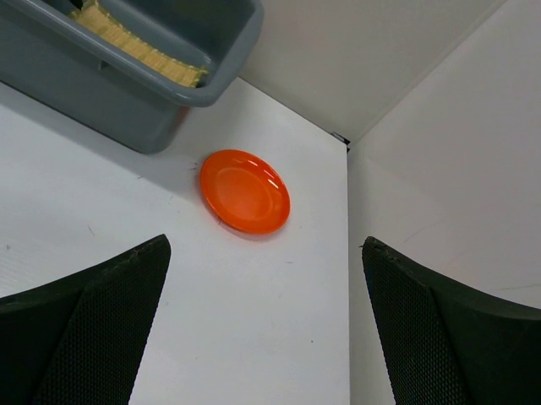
is the spot at pixel 419,63 more distant from the lens than the spot at pixel 38,330
A: Yes
B: No
A: Yes
How much further from the camera does the spot at pixel 289,43 appear to be than the spot at pixel 56,308?
A: 58 cm
B: 34 cm
A: 58 cm
Which of the spot at pixel 140,258 and the spot at pixel 277,72 is at the front, depth-wise?
A: the spot at pixel 140,258
B: the spot at pixel 277,72
A: the spot at pixel 140,258
Straight-line distance, the spot at pixel 419,63 to the spot at pixel 38,330?
A: 135 cm
B: 72 cm
B: 72 cm
In this picture, how far from the camera is the spot at pixel 292,79?
A: 45 cm
B: 71 cm
C: 29 cm
B: 71 cm
